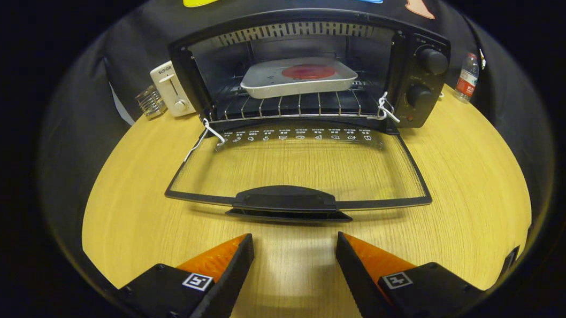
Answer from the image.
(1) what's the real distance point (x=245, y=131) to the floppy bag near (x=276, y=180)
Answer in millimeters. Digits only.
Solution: No floppy bag in view
(2) How far is point (x=172, y=154) from where the picture was taken in millimeters? Digits only.
Solution: 266
(3) How far away from the viewer does the white pop-up toaster sit in millimeters? Digits only.
Solution: 275
